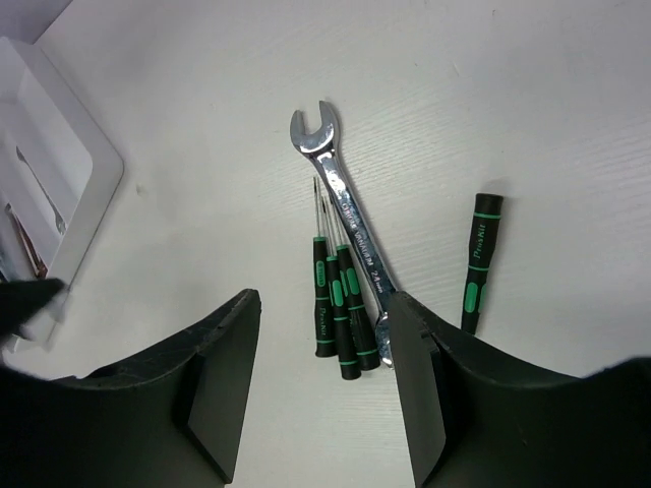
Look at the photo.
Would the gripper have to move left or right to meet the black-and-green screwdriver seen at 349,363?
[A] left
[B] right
[B]
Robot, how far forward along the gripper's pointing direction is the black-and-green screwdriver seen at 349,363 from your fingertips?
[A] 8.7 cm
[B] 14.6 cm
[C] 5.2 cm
[C]
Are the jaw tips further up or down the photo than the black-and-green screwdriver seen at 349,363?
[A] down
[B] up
[B]
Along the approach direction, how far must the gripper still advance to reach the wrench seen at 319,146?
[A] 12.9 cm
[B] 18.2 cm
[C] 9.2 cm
[B]
